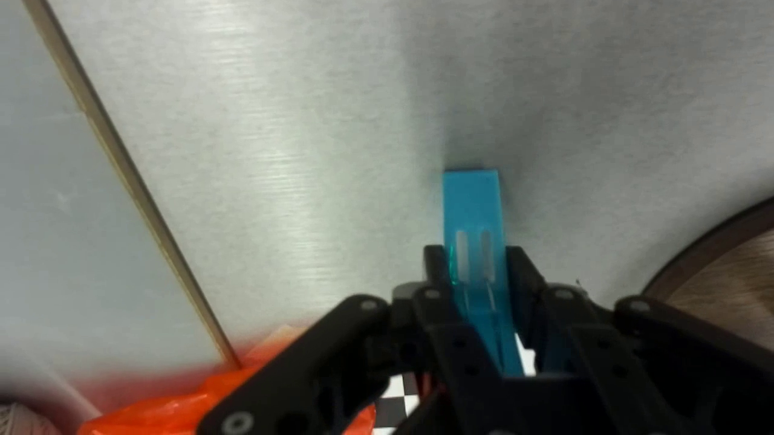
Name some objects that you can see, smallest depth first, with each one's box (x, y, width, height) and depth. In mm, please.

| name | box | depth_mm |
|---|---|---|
| round brown wooden object | [643, 199, 131, 151] | 194 |
| orange plastic bag | [78, 327, 298, 108] | 241 |

